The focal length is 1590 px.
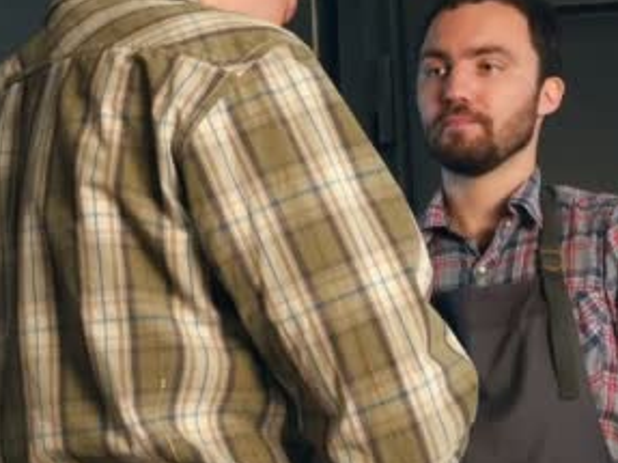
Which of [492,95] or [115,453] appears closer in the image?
[115,453]

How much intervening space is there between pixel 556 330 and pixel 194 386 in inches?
37.8

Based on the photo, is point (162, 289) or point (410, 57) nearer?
point (162, 289)

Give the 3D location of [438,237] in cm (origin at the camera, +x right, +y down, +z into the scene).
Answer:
(19, 1, 233)

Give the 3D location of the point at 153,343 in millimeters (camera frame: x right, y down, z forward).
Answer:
(-120, 87, 1225)

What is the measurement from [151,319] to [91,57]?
0.24 metres

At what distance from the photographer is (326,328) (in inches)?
47.6

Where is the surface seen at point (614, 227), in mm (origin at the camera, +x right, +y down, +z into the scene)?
(418, -6, 2168)

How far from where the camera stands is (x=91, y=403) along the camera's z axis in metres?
1.24

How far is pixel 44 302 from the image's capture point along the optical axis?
1.28 metres

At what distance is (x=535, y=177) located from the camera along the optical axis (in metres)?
2.32

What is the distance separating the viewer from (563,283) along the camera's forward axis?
214 cm

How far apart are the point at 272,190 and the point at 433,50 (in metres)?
1.26

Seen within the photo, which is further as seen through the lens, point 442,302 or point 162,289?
point 442,302

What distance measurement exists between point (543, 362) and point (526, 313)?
8 cm

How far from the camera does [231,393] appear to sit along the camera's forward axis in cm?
124

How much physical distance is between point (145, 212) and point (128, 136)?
7cm

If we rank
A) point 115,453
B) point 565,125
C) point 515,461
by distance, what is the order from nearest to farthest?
1. point 115,453
2. point 515,461
3. point 565,125

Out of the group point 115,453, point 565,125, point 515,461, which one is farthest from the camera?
point 565,125

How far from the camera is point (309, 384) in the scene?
47.8 inches

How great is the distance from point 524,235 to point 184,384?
1.12 meters

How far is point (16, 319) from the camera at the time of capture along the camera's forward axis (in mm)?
1292

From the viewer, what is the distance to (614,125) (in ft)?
9.58
